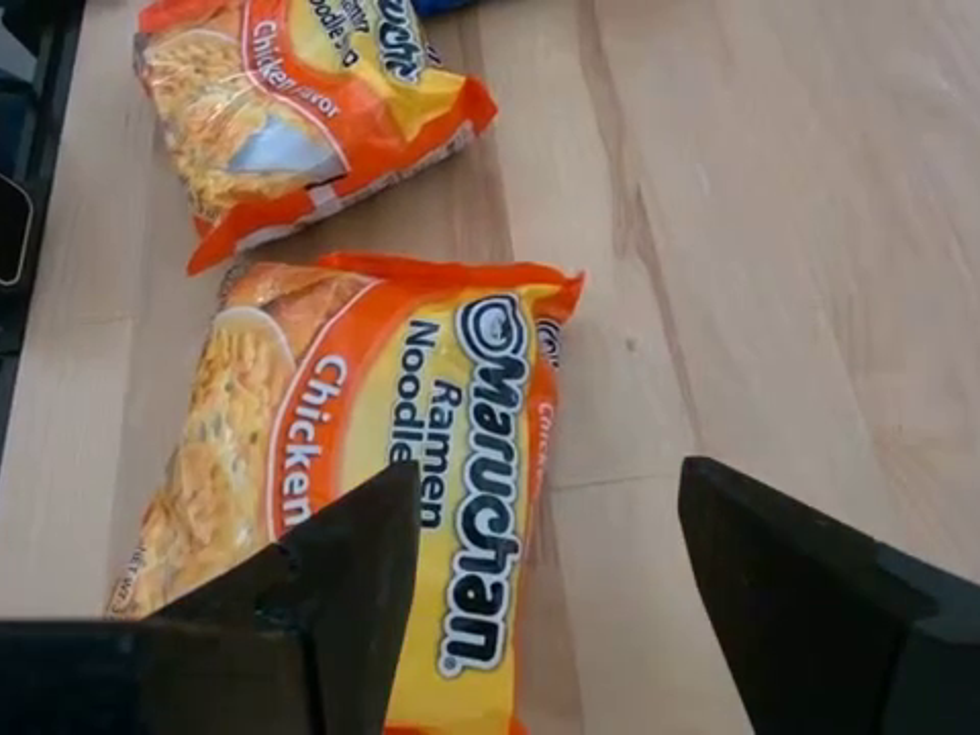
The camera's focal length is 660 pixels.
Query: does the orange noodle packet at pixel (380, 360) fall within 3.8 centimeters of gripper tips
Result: no
